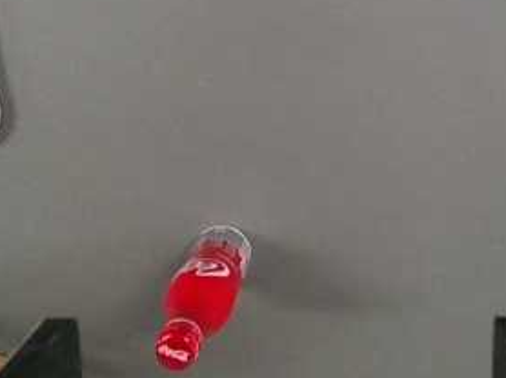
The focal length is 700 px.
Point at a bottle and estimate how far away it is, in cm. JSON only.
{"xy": [202, 289], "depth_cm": 53.0}
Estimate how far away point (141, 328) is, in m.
0.647
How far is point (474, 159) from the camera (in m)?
0.631
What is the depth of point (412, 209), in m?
0.636
